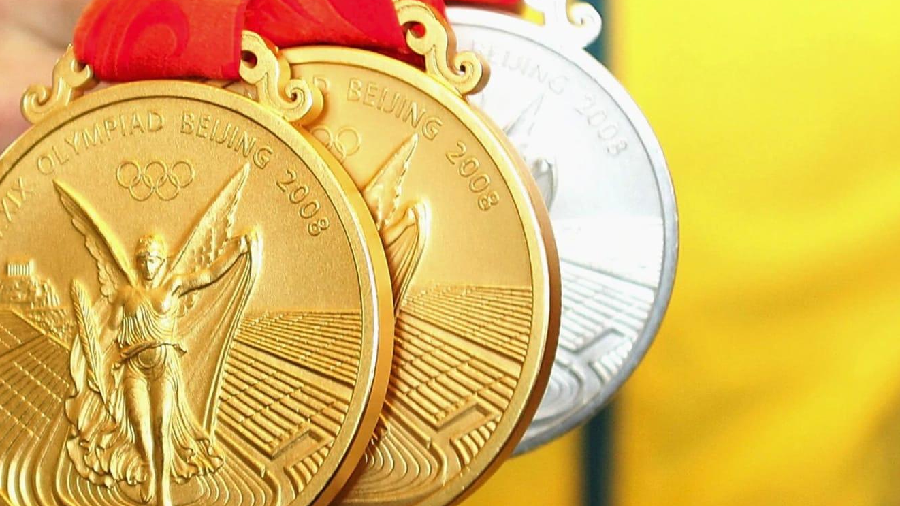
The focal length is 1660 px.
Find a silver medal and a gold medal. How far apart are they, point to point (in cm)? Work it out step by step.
Silver medal: pixel (581, 193), depth ≈ 25.1 cm
Gold medal: pixel (438, 272), depth ≈ 23.9 cm
Gap across the image ≈ 2.5 cm
Depth gap = 25.1 - 23.9 = 1.2 cm
Straight-line distance = √(gap across the image² + depth gap²) = √(2.5² + 1.2²) = 2.8 cm
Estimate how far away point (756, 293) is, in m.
0.30
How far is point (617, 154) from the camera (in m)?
0.25
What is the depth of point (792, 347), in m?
0.31
